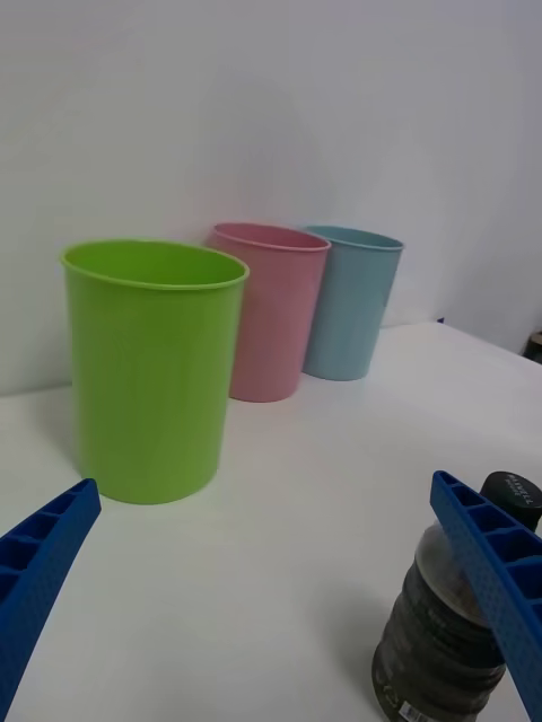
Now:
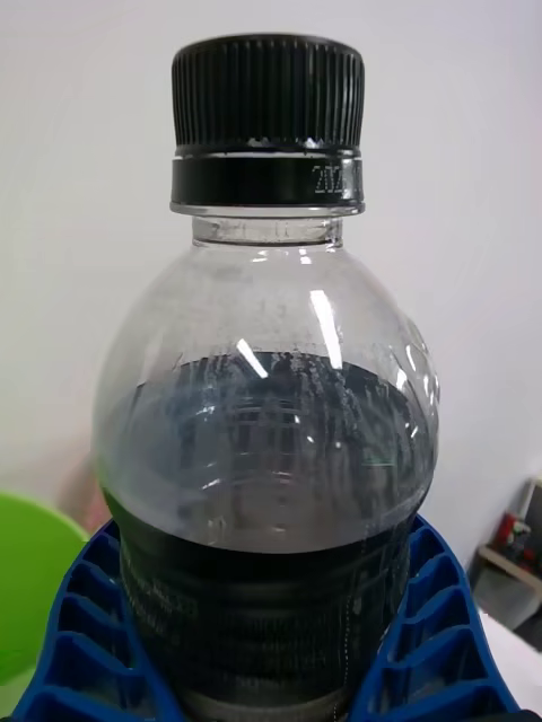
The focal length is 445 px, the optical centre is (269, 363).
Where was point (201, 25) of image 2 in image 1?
out of view
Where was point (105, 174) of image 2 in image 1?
out of view
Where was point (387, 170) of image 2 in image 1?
out of view
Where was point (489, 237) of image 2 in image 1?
out of view
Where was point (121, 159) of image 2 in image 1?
out of view
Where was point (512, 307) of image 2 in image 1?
out of view
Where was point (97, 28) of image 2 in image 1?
out of view
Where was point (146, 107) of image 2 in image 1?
out of view
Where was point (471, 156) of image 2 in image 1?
out of view
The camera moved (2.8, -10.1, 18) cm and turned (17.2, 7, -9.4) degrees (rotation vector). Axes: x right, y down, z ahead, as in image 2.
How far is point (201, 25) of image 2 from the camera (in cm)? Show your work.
Match in image 1: out of view, so can't triangulate
Depth by eye ≈ 39.2 cm
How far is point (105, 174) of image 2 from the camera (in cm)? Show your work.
Match in image 1: out of view, so can't triangulate
Depth by eye ≈ 39.3 cm
